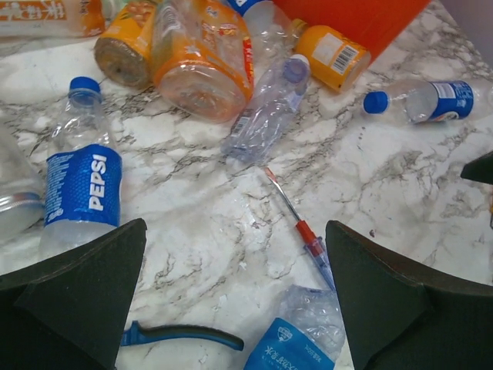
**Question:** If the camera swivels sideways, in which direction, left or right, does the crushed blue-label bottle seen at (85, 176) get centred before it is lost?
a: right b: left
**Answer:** b

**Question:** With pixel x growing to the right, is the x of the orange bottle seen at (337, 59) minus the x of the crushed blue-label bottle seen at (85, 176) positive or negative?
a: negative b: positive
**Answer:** b

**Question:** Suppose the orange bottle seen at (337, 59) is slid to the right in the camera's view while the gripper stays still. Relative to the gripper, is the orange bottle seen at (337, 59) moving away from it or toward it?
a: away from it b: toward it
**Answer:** a

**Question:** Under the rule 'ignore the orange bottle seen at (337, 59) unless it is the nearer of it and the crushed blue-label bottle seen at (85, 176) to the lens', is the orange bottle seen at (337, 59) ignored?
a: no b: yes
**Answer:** b

